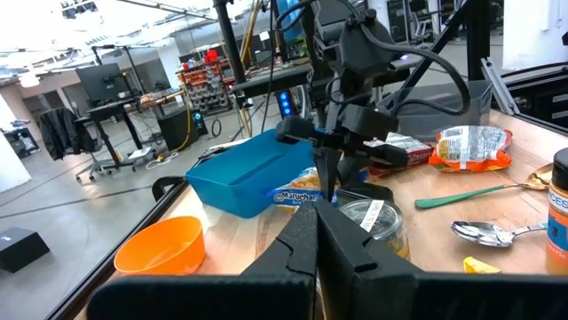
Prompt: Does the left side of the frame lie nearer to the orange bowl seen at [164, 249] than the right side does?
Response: Yes.

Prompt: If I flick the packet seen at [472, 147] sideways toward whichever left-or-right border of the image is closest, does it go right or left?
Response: Right.

